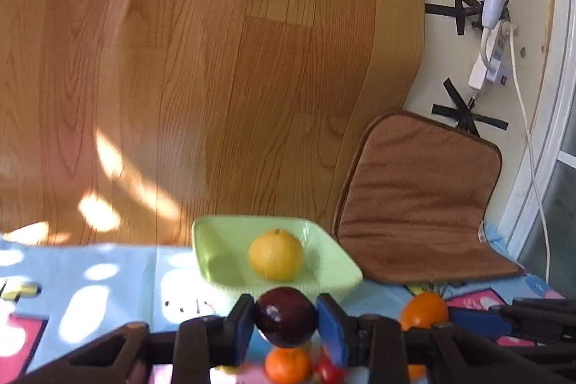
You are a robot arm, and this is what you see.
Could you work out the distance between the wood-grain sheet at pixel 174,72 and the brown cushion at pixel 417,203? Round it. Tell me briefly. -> Somewhere around 46cm.
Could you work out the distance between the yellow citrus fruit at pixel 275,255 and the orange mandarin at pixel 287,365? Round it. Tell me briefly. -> Somewhere around 15cm.
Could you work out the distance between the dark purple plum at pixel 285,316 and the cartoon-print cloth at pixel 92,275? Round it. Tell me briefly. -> Somewhere around 31cm.
